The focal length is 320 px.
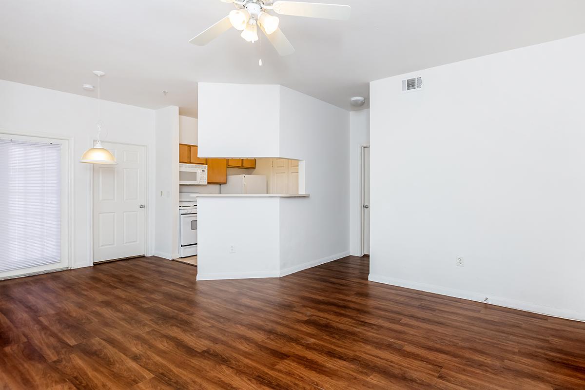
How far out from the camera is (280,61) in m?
3.63

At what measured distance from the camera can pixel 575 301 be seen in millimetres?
3027

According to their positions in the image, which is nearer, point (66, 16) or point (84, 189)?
point (66, 16)

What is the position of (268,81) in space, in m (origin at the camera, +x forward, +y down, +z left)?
(4.32, -1.54, 0.32)

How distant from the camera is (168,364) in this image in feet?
7.30

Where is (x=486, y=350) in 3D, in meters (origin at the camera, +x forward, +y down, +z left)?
(2.41, 1.17, -1.46)

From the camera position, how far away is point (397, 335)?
8.73 ft

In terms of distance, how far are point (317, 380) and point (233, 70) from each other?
3447mm

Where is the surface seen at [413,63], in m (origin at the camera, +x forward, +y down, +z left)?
(3.69, -1.53, -1.40)

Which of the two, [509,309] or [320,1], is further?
[509,309]

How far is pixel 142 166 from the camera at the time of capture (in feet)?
19.2

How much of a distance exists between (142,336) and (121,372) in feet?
1.75

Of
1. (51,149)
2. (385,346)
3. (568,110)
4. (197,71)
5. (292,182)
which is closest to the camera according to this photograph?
(385,346)

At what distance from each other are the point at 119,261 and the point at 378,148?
466 cm

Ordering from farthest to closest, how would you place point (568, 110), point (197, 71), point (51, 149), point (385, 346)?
1. point (51, 149)
2. point (197, 71)
3. point (568, 110)
4. point (385, 346)

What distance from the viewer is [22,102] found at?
14.6 feet

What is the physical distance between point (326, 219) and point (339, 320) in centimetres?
251

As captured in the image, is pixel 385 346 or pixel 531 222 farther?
pixel 531 222

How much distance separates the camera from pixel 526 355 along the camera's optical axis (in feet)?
7.68

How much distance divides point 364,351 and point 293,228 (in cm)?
245

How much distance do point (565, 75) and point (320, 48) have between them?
7.87 feet

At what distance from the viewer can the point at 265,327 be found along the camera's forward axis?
2.81 meters

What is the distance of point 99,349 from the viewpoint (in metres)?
2.44
